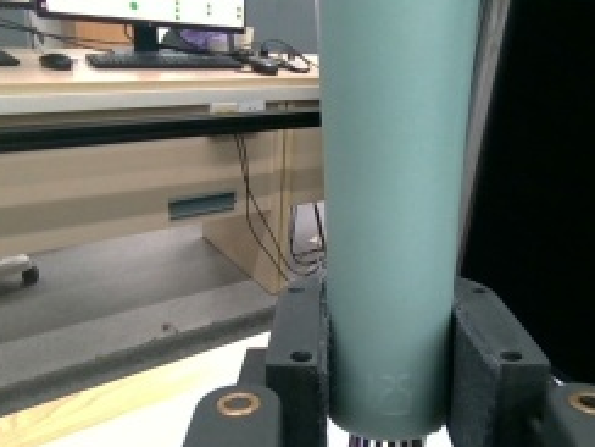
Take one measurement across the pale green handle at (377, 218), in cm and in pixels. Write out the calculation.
True span ≈ 2.2 cm
Opposite edges: (327, 218), (459, 218)
Apparent span = 459 - 327 = 132 px
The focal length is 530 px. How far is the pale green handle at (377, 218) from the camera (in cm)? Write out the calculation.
Distance = focal length × true span / apparent span = 530 × 2.2 / 132 = 8.8 cm
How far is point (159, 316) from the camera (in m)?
1.811
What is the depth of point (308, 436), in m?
0.079
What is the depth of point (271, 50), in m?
2.044
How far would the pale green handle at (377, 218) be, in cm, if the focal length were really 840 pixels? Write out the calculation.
Distance = focal length × true span / apparent span = 840 × 2.2 / 132 = 14.0 cm
